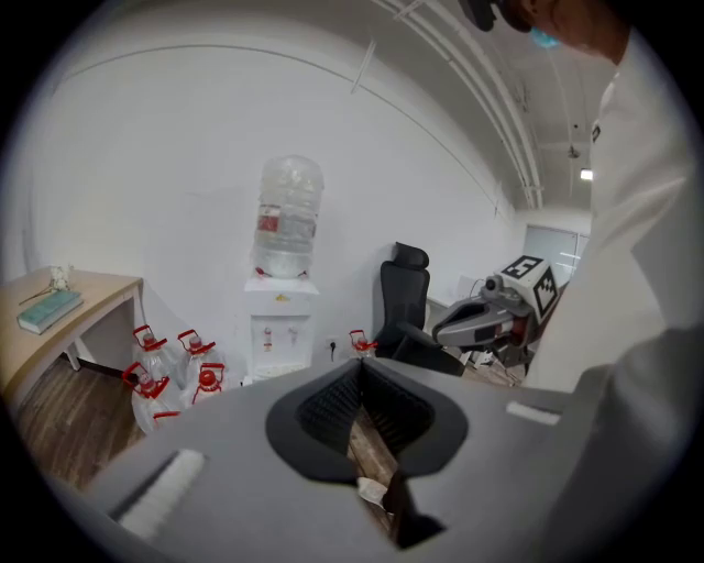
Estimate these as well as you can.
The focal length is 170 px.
### Could you check which is nearer to the camera, the point at (237,354) or the big bottle at pixel (289,214)?
big bottle at pixel (289,214)

### Hey, which is nearer the camera, the point at (318,198) or the point at (397,177)?
point at (318,198)

### The point at (253,355) or the point at (436,264): which one is nearer the camera?
point at (253,355)

### What's the 3D distance the big bottle at pixel (289,214) to the point at (264,216) (centimetres)? Number only.
10.0

### The point at (264,216) is how far from the camera (centimetres)? Number only.
56.3

### What depth would a depth sensor at the camera report for the point at (354,186) (centimetres)? Number only.
93.3

